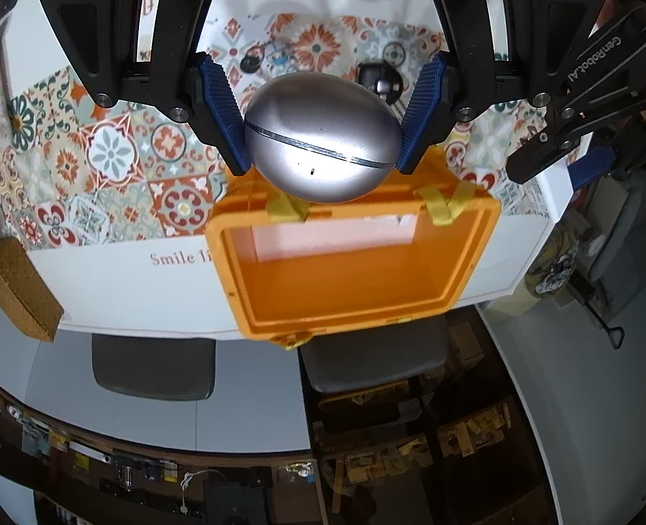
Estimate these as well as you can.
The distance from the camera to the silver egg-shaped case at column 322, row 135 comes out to 8.8 centimetres.
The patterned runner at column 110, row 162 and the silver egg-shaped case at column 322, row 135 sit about 35.6 centimetres from each other.
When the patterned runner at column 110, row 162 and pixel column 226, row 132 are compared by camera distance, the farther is the patterned runner at column 110, row 162.
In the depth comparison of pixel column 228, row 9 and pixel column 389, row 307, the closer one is pixel column 228, row 9.
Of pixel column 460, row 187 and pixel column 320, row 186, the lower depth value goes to pixel column 320, row 186.
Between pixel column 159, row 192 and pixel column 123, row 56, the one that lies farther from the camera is pixel column 159, row 192.
